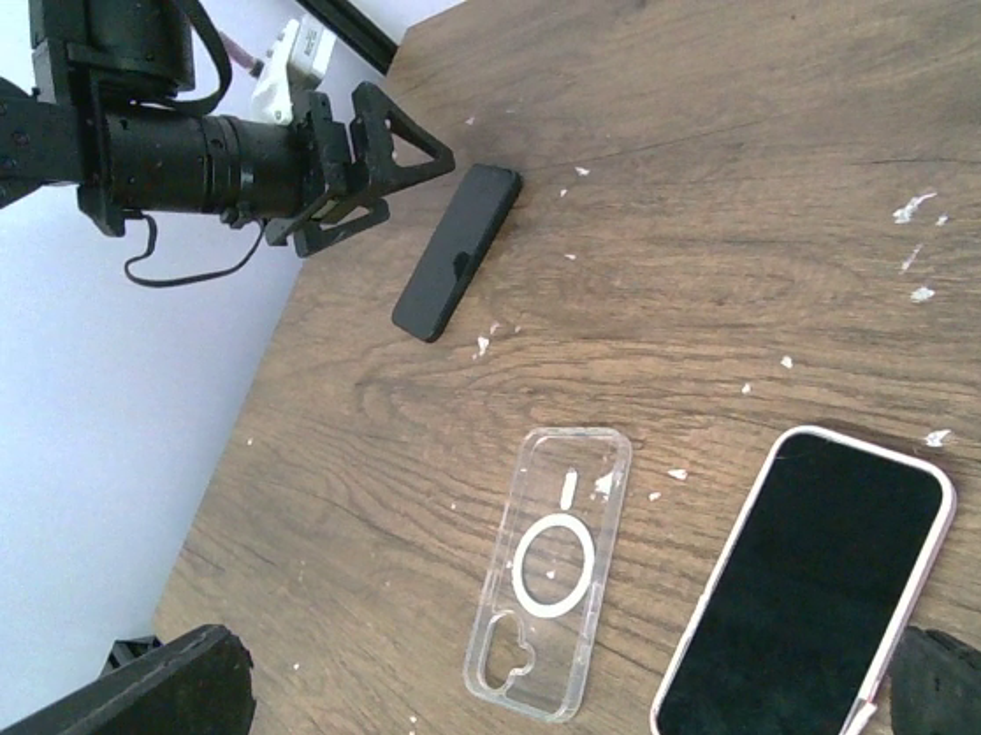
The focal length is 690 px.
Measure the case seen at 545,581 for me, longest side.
~15.5cm
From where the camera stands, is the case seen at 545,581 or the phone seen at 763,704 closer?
The phone
